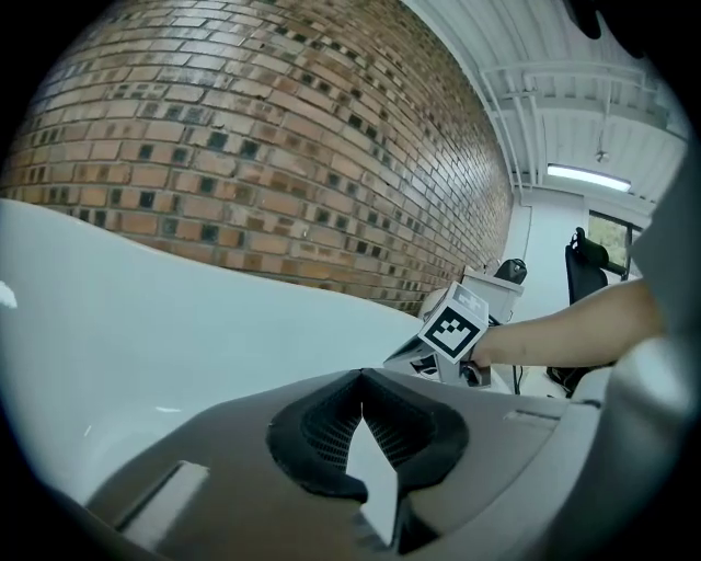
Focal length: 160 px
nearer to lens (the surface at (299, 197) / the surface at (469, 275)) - The surface at (299, 197)
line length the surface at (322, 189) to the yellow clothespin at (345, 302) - No yellow clothespin in this image
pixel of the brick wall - (274, 144)
